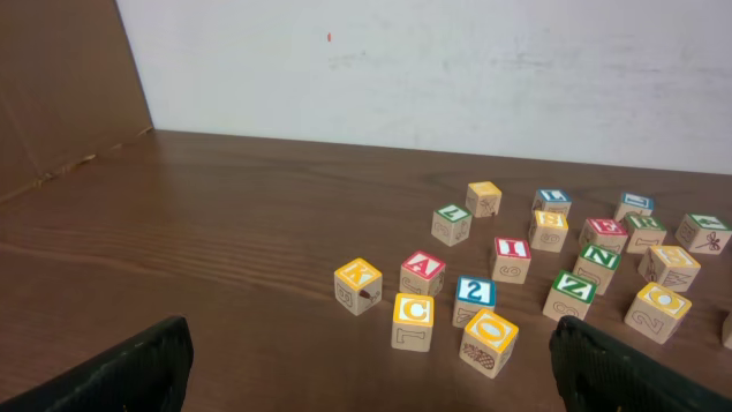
- further back: pixel (x=1, y=96) or pixel (x=329, y=311): pixel (x=1, y=96)
- pixel (x=127, y=61) z-depth (inches): 25.0
- point-to-point distance pixel (x=711, y=269)–pixel (x=127, y=61) (inches): 33.7
- dist pixel (x=445, y=386) to pixel (x=234, y=88) (inches): 22.4
- pixel (x=1, y=96) / pixel (x=329, y=311) distance (inches): 19.9
